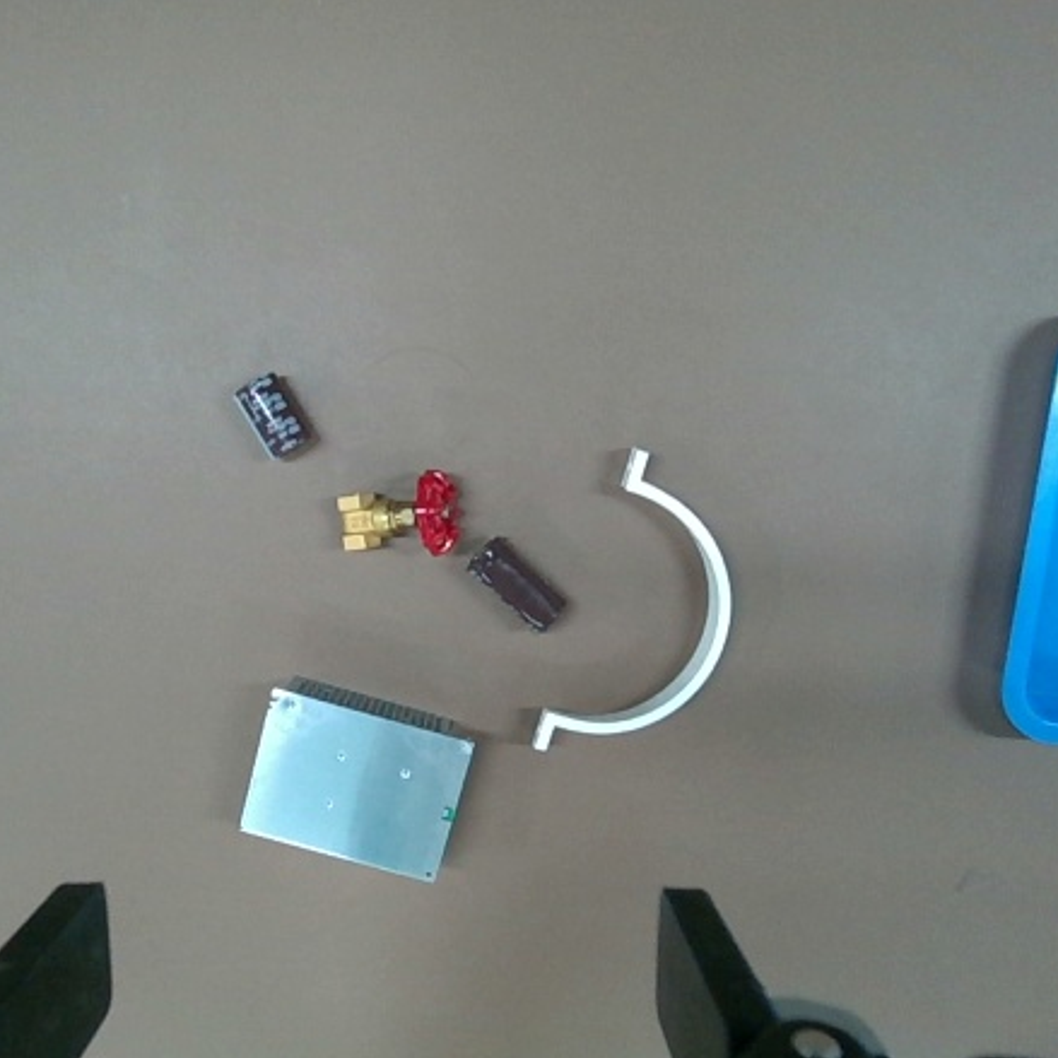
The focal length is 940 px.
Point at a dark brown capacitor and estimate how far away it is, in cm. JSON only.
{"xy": [512, 584], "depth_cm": 58.1}
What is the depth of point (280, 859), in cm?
63.8
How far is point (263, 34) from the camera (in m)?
0.56
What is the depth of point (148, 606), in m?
0.61
